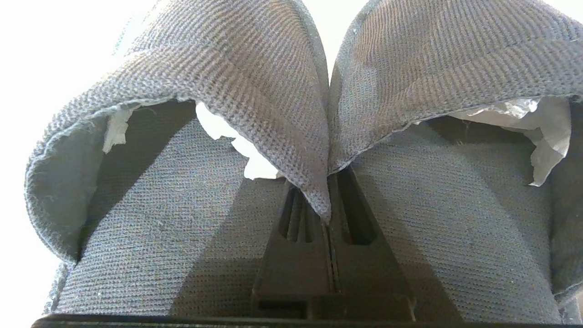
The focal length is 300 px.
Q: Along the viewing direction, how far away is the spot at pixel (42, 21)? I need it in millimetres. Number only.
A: 393
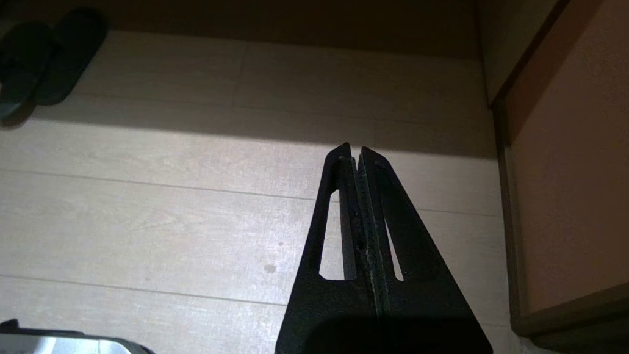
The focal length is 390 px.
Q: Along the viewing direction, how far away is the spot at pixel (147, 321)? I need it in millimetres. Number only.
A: 665
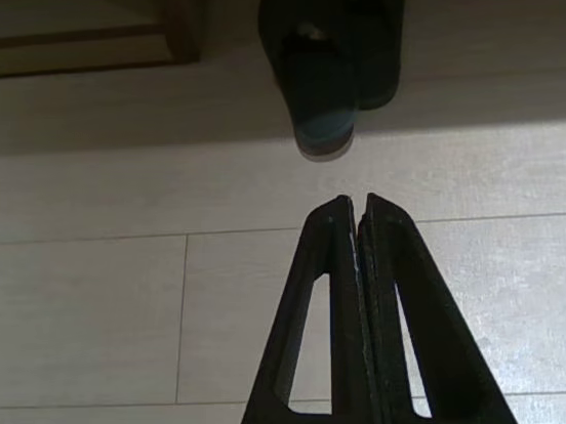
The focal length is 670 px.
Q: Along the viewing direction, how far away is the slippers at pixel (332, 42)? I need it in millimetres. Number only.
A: 828
